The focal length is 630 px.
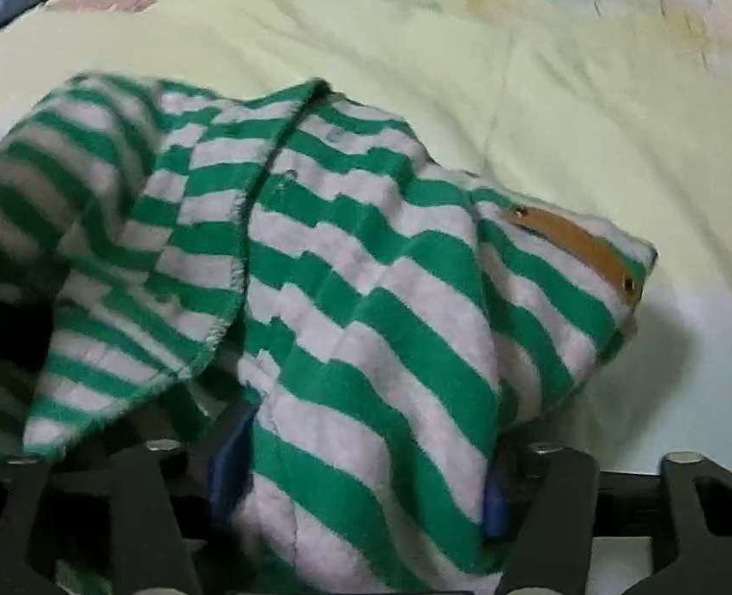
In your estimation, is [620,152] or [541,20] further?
[541,20]

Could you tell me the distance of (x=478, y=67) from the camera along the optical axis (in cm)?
34.8

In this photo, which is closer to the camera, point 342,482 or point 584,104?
point 342,482

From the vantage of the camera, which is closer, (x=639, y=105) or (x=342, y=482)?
(x=342, y=482)

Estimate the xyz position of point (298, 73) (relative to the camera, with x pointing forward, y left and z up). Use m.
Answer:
(0.351, 0.039, 0.130)

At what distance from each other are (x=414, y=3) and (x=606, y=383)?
1.070 ft

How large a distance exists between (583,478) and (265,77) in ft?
1.046

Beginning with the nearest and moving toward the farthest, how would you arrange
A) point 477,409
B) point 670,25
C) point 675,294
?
point 477,409 → point 675,294 → point 670,25

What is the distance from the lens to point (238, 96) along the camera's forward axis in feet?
1.102

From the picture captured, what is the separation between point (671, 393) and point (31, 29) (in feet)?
1.708

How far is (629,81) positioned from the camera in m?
0.338

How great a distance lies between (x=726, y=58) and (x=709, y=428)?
12.18 inches

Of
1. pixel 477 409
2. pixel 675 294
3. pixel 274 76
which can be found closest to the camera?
pixel 477 409

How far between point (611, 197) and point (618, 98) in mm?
93

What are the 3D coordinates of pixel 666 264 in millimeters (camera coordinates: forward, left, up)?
(236, -122, 12)

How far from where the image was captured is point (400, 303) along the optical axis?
0.116m

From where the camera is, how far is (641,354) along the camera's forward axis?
0.207 meters

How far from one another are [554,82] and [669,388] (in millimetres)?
203

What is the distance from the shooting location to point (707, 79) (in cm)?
34.5

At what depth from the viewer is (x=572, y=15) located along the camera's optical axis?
0.407 metres

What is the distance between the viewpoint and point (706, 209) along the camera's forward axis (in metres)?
0.258

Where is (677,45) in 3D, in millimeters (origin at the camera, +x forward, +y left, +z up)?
(379, -219, 172)

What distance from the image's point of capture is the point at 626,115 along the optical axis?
0.311 m
